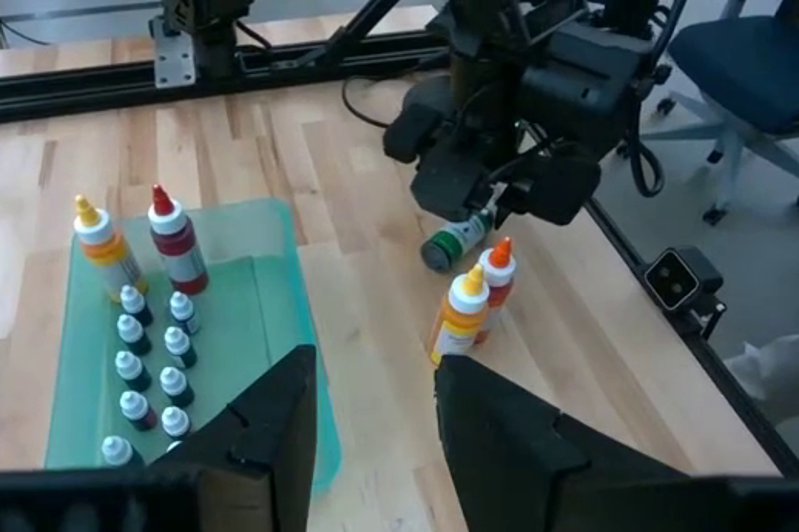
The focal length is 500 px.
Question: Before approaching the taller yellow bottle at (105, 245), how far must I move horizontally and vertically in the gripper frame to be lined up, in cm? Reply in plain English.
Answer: The alignment correction needed for the taller yellow bottle at (105, 245) in the end effector's frame is 19.8 cm to the left and 5.4 cm down.

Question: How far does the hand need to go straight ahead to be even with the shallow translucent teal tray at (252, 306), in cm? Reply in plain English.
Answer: Projected onto the approach axis, the distance from the fingertips to the shallow translucent teal tray at (252, 306) comes to 33.0 cm.

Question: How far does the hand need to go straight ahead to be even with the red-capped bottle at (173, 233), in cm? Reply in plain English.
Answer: Projected onto the approach axis, the distance from the fingertips to the red-capped bottle at (173, 233) comes to 29.8 cm.

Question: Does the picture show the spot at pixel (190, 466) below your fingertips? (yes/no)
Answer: Yes.

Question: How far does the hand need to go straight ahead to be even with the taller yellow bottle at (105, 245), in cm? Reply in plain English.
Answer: Projected onto the approach axis, the distance from the fingertips to the taller yellow bottle at (105, 245) comes to 29.0 cm.

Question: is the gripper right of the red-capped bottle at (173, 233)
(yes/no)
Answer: yes

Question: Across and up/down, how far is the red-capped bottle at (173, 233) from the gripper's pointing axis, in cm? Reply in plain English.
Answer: The sideways and vertical offset from the gripper's axis to the red-capped bottle at (173, 233) is 14.5 cm to the left and 4.6 cm down.

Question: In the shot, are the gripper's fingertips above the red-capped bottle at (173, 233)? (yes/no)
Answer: No.

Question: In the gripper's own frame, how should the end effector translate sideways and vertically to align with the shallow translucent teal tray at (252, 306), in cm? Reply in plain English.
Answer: To center the shallow translucent teal tray at (252, 306) on the tool axis, the gripper moves 9.0 cm to the left and 12.3 cm down.

